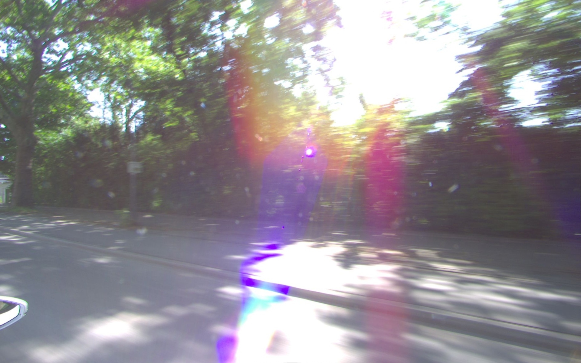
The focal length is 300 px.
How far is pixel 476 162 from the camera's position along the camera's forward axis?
27.2 feet

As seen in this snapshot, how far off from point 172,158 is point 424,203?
12.0 meters

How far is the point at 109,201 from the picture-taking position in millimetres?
19284

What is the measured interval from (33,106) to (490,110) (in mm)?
24580

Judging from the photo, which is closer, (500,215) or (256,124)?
(500,215)

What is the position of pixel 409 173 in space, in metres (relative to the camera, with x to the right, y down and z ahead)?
(3.73, -0.42, 9.34)

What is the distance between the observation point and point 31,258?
22.6 feet

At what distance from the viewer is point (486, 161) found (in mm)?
8115

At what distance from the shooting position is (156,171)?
58.4ft

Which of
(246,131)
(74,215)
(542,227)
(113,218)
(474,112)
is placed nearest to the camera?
(542,227)

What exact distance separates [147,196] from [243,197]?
737cm

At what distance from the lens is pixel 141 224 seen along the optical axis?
38.8 feet

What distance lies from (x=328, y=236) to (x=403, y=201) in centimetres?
273

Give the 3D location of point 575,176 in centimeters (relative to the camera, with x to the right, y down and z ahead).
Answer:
(682, -24, 713)

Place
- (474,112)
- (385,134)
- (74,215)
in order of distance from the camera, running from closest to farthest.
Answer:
1. (474,112)
2. (385,134)
3. (74,215)

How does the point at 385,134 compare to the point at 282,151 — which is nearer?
the point at 385,134

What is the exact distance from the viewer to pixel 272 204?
39.3 ft

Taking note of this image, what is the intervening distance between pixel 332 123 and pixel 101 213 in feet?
47.3

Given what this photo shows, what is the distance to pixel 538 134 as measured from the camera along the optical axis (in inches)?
297

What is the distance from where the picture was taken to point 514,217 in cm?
781

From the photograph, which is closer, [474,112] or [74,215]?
[474,112]

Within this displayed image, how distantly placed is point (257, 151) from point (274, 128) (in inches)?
79.3

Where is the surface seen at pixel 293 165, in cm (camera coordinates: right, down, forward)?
(9, -84, 1227)
